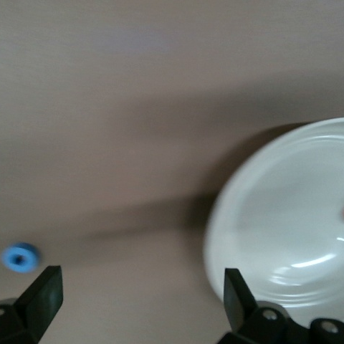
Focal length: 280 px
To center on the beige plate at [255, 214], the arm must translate right.
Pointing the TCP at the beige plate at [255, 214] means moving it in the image up.
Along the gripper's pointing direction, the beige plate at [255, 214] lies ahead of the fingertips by 7.4 centimeters.
